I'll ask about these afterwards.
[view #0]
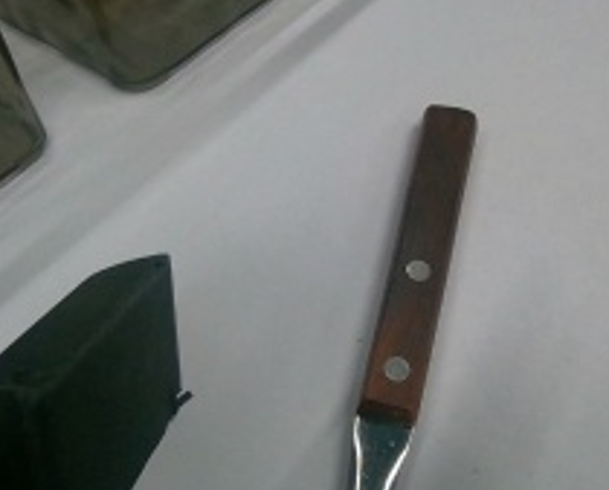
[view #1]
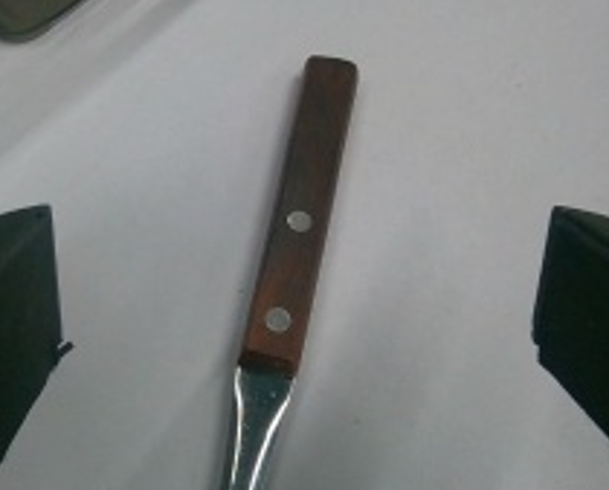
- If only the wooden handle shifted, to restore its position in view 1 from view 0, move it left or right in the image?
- left
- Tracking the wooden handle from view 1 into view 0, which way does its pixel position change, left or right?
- right
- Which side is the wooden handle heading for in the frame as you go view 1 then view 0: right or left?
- right
